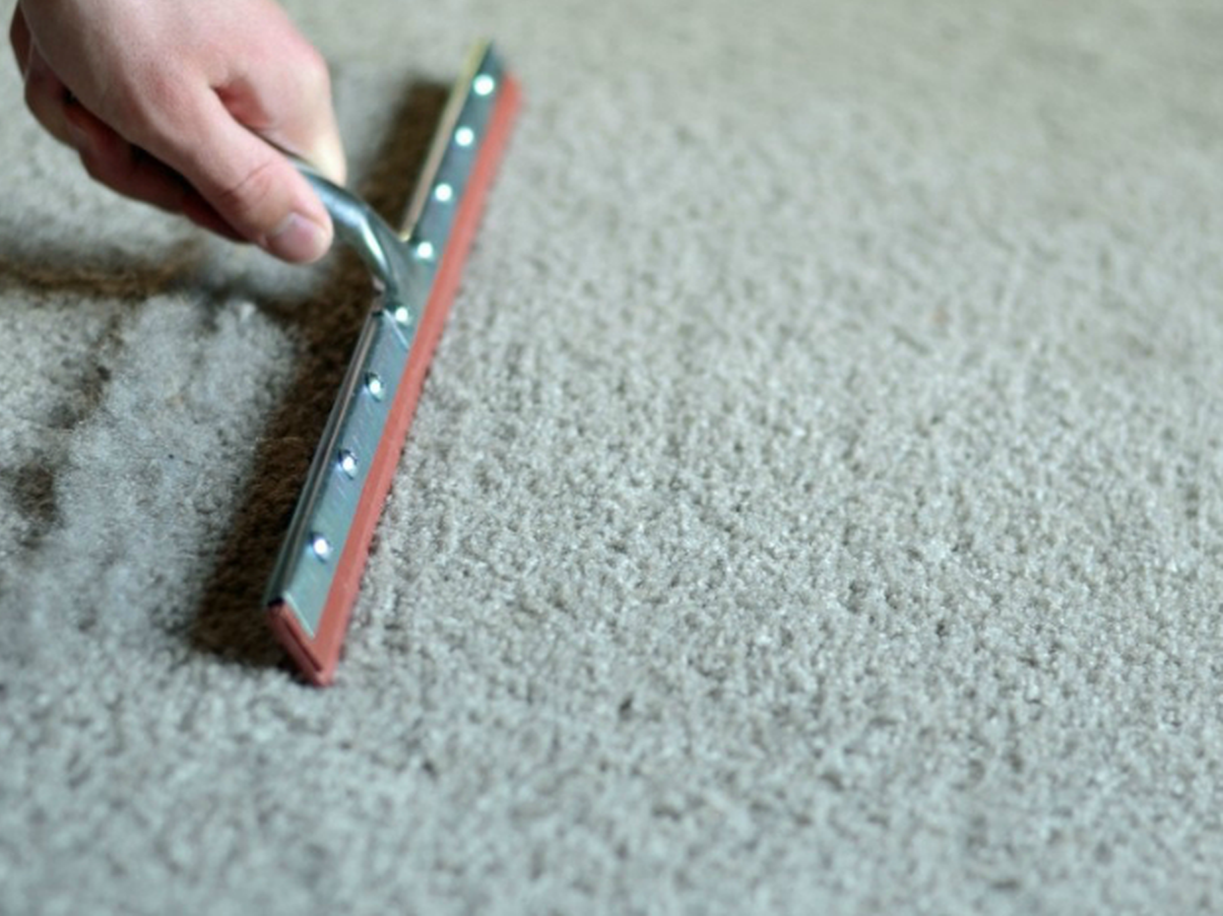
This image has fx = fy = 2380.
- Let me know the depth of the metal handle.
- 89.7 centimetres
